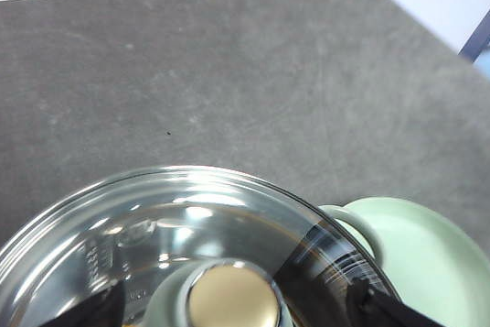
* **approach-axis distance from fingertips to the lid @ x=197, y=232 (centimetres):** 15.8
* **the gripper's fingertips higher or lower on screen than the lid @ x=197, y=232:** lower
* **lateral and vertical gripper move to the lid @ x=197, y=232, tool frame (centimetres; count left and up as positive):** 2.9, -4.8
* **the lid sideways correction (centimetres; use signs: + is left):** 2.9
